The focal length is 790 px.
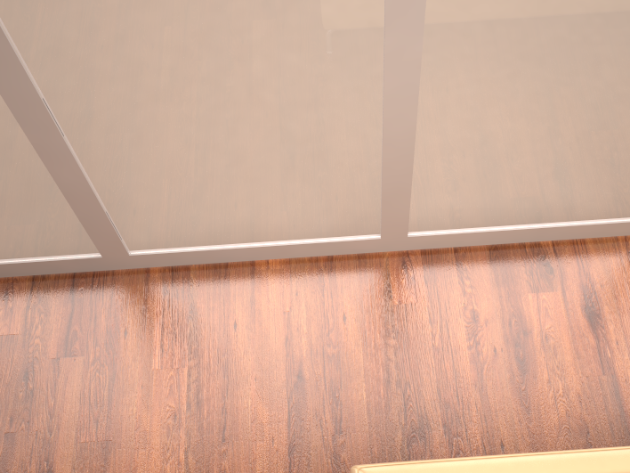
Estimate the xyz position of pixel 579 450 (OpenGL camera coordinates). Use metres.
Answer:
(0.61, -0.50, -1.77)

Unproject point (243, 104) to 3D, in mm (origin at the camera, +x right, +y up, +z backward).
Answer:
(-198, 365, -2224)

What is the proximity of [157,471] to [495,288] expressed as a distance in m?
1.36

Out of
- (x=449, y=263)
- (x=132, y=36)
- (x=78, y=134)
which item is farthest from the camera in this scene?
(x=449, y=263)

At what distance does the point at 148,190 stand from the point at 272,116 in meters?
0.54

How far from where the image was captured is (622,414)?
2.60 metres

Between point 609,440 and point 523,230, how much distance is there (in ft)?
2.62

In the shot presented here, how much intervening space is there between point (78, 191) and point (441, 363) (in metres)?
1.35

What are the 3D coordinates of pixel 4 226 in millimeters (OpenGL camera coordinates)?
(-1052, 31, -2715)

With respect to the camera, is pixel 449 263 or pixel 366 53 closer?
pixel 366 53

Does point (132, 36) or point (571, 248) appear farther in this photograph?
point (571, 248)

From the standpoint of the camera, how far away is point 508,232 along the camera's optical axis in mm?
2866

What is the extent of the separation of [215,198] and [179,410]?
2.45 ft

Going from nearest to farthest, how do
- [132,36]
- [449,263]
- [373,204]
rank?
[132,36] < [373,204] < [449,263]

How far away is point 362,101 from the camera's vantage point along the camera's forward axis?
223 cm

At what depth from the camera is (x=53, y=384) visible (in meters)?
2.79

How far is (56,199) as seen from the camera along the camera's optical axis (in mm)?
2585

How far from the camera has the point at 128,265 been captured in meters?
2.97

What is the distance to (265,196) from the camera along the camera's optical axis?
103 inches

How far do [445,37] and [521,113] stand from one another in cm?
41

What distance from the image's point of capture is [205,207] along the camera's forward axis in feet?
8.74

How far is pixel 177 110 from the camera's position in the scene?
2.23m
